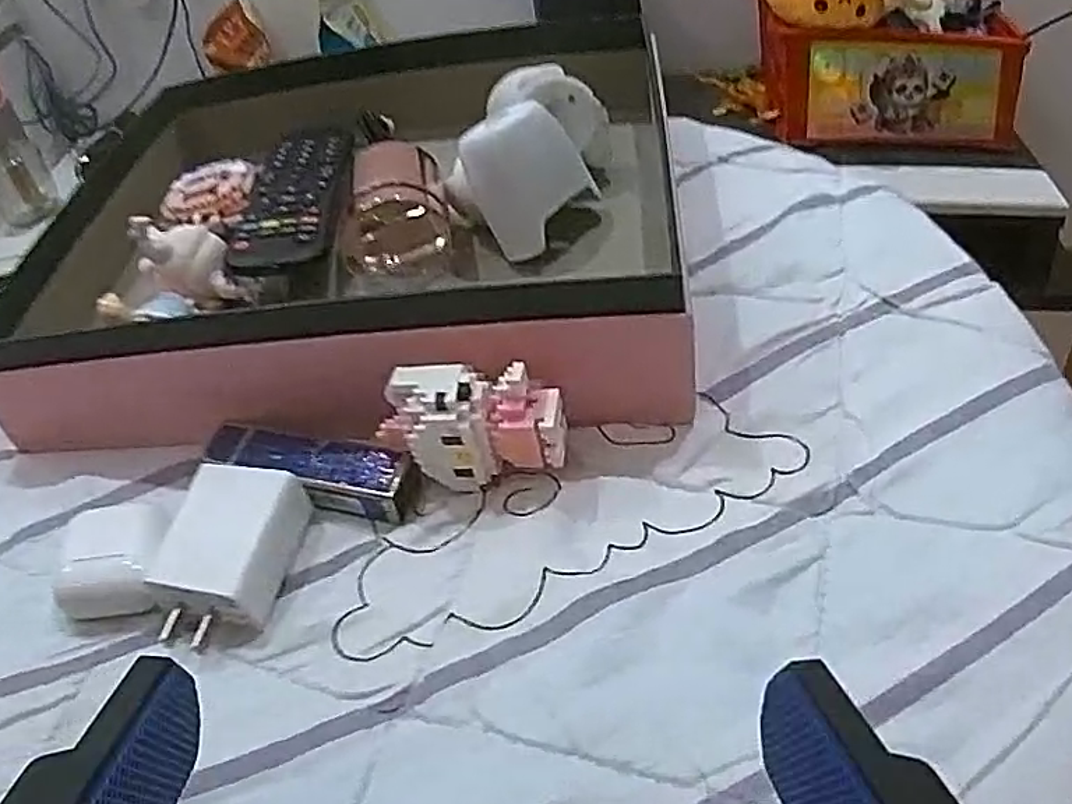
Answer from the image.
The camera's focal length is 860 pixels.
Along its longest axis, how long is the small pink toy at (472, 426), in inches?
Approximately 2.4 in

